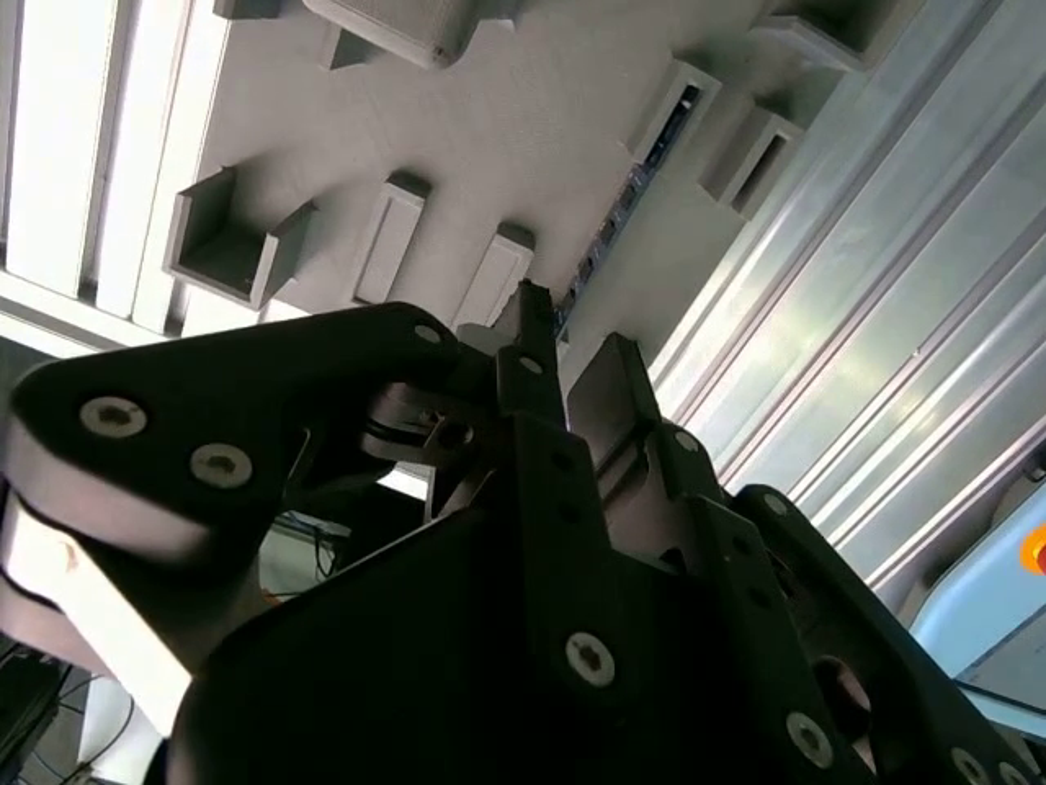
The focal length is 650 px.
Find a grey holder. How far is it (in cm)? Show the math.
Pixel: (223, 257)
Opposite edges: (173, 210), (298, 260)
Size in the image = sqrt((298 - 173)^2 + (260 - 210)^2) = 135 px
Real size: about 4.9 cm
Depth = focal length * real size / size in the image = 650 * 4.9 / 135 = 23.6 cm
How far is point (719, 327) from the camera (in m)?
0.291
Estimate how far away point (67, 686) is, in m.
1.795
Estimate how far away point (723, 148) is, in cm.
24.5
